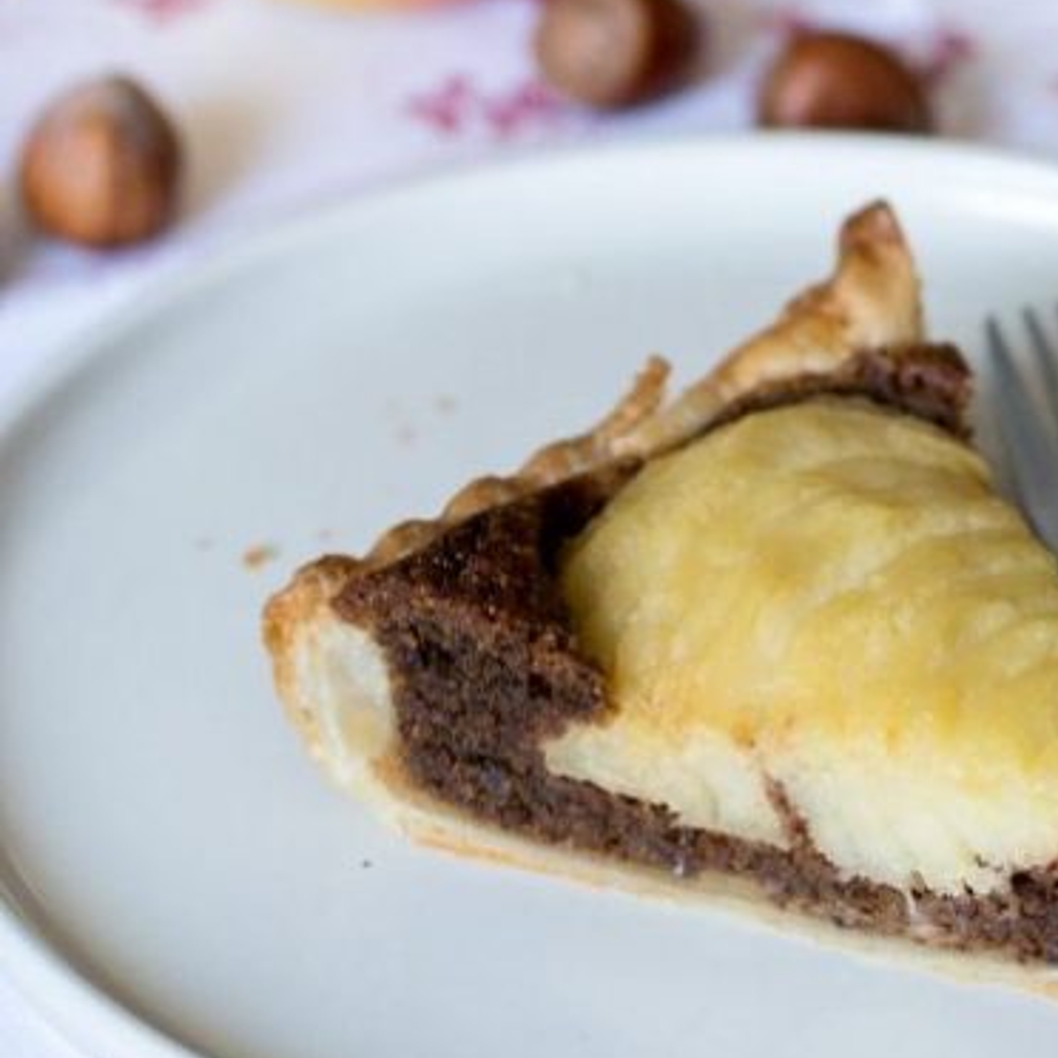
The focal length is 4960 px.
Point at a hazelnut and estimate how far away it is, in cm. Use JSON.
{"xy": [100, 166], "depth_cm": 62.8}
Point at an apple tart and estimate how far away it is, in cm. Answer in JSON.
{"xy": [769, 666], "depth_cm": 52.3}
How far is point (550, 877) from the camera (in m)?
0.533
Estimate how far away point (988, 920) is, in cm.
52.0
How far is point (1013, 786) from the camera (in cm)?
51.4
